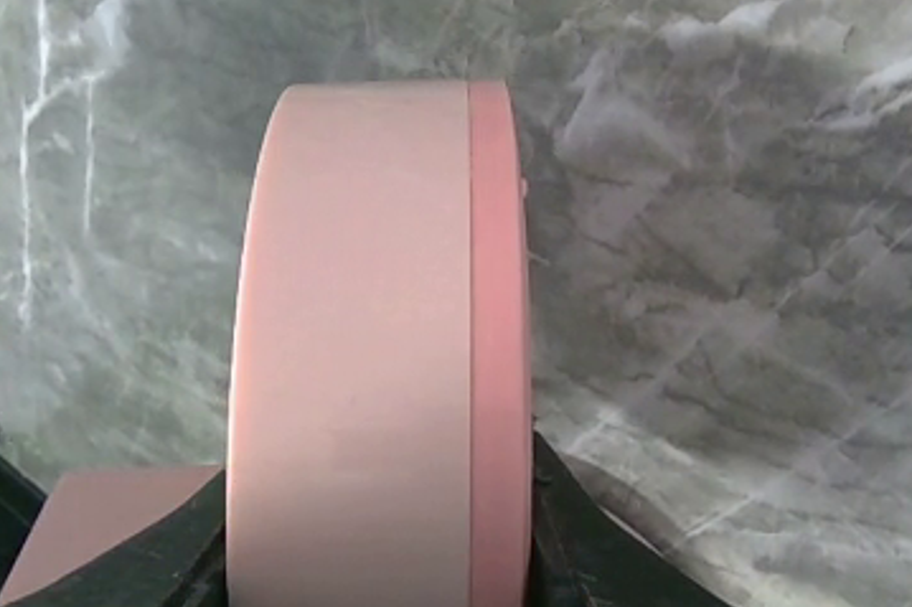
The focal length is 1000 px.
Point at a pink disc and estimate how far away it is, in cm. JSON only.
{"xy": [382, 379], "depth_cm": 9.1}
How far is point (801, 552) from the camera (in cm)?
18.6
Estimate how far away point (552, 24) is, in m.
0.163
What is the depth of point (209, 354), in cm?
29.3
